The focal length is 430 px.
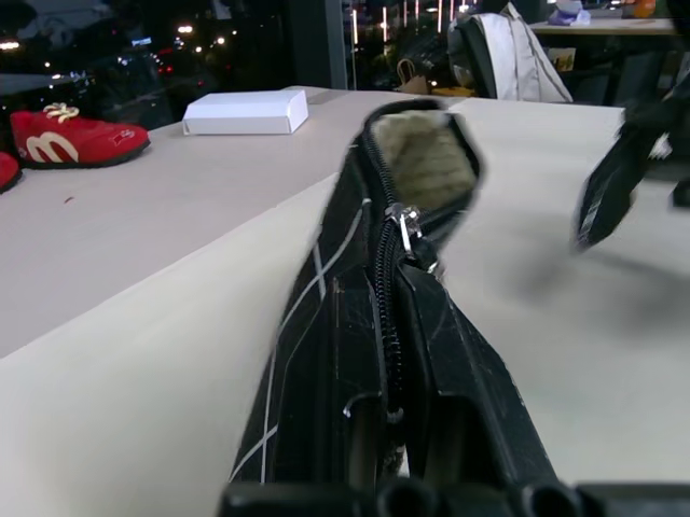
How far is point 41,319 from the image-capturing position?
0.896 feet

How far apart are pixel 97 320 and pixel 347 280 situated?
0.24 meters

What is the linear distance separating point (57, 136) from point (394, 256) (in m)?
0.61

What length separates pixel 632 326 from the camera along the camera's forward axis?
0.22m

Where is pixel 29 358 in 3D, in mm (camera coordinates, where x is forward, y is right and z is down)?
(240, -178, 56)

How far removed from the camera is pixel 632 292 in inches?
9.73

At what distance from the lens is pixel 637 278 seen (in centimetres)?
25.7

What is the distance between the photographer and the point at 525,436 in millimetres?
59

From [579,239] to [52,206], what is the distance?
488 mm

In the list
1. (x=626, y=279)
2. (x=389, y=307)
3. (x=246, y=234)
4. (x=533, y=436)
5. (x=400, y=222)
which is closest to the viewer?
(x=533, y=436)

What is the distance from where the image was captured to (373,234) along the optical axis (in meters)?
0.10

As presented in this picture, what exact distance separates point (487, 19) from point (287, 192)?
0.88 m

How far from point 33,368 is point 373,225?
22.8 centimetres

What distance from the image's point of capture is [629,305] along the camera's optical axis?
0.24 meters

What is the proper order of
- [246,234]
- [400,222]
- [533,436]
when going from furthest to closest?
[246,234], [400,222], [533,436]

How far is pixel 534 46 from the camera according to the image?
1.03 metres

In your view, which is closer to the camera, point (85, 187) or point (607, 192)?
point (607, 192)

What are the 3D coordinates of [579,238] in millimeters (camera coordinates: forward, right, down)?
(204, 113, -10)

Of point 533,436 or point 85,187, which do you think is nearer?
point 533,436

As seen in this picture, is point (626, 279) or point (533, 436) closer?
point (533, 436)

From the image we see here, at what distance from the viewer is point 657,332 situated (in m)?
0.22

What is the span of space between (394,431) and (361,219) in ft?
0.19

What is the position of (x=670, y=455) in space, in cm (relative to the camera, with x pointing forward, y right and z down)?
(16.5, 12.7, 7.6)
